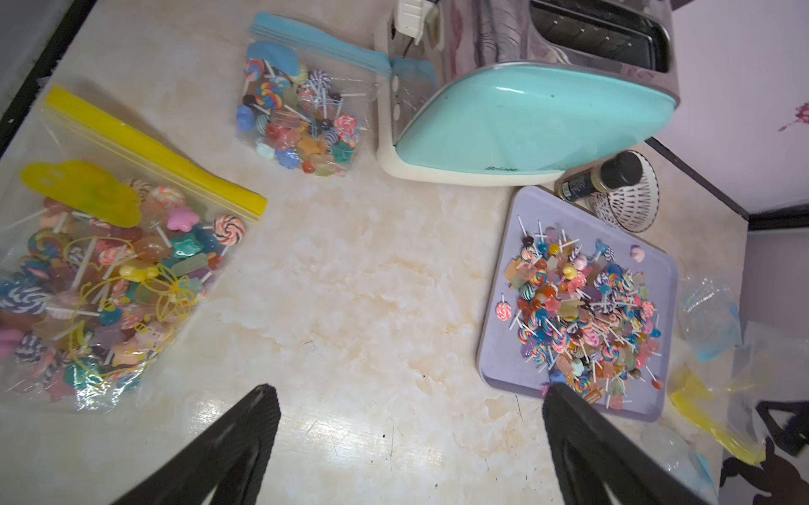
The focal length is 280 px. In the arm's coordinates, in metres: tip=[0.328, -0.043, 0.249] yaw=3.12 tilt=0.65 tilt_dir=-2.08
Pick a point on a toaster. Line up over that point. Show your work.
Toaster: at (525, 118)
Where the gripper would land: (334, 313)
Gap right in the image ~ 0.129 m
Gap up in the image ~ 0.157 m
Image right, in the arm's axes = (cos(yaw), sin(yaw)) = (cos(3.12), sin(3.12)) = (-1.000, 0.022)
Image up, in the arm's axes = (-sin(yaw), cos(yaw)) = (-0.022, -1.000)
Move = gap right * image right + gap up * image up = 0.129 * (-1.000, 0.022) + 0.157 * (-0.022, -1.000) = (-0.132, -0.154) m
Goal = tip + move = (0.328, -0.043) + (-0.132, -0.154) = (0.196, -0.197) m
Distance to move = sqrt((-0.132)**2 + (-0.154)**2) = 0.203 m
Lined up already (within 0.02 m)? 0.203 >= 0.02, so no
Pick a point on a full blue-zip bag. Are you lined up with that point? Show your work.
Full blue-zip bag: at (302, 118)
Where the gripper would land: (334, 313)
Gap right in the image ~ -0.040 m
Gap up in the image ~ 0.197 m
Image right, in the arm's axes = (cos(yaw), sin(yaw)) = (cos(3.12), sin(3.12)) = (-1.000, 0.022)
Image up, in the arm's axes = (-sin(yaw), cos(yaw)) = (-0.022, -1.000)
Move = gap right * image right + gap up * image up = -0.040 * (-1.000, 0.022) + 0.197 * (-0.022, -1.000) = (0.036, -0.198) m
Goal = tip + move = (0.328, -0.043) + (0.036, -0.198) = (0.364, -0.241) m
Distance to move = sqrt(0.036**2 + (-0.198)**2) = 0.201 m
Lined up (within 0.02 m)? 0.201 >= 0.02, so no
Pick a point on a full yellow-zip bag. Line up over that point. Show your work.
Full yellow-zip bag: at (109, 280)
Where the gripper would land: (334, 313)
Gap right in the image ~ -0.178 m
Gap up in the image ~ 0.036 m
Image right, in the arm's axes = (cos(yaw), sin(yaw)) = (cos(3.12), sin(3.12)) = (-1.000, 0.022)
Image up, in the arm's axes = (-sin(yaw), cos(yaw)) = (-0.022, -1.000)
Move = gap right * image right + gap up * image up = -0.178 * (-1.000, 0.022) + 0.036 * (-0.022, -1.000) = (0.177, -0.040) m
Goal = tip + move = (0.328, -0.043) + (0.177, -0.040) = (0.505, -0.083) m
Distance to move = sqrt(0.177**2 + (-0.040)**2) = 0.181 m
Lined up already (within 0.02 m)? 0.181 >= 0.02, so no
